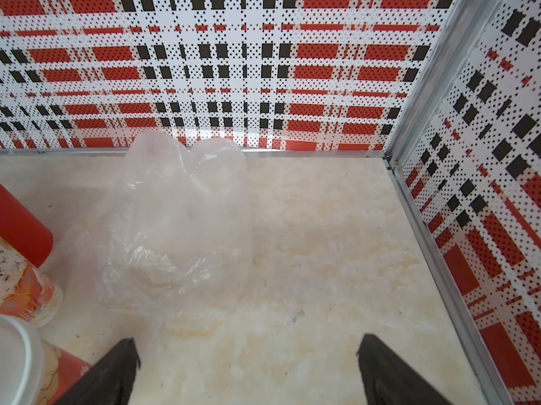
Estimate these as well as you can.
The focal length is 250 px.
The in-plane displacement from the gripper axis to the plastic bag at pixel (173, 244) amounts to 12 cm left and 13 cm down.
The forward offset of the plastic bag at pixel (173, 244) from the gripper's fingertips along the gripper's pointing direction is 28 cm.
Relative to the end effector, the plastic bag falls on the left.
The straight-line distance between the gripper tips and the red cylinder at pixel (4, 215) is 40 cm.
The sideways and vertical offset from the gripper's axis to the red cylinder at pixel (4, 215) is 32 cm left and 6 cm down.
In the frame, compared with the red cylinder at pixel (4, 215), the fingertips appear lower.
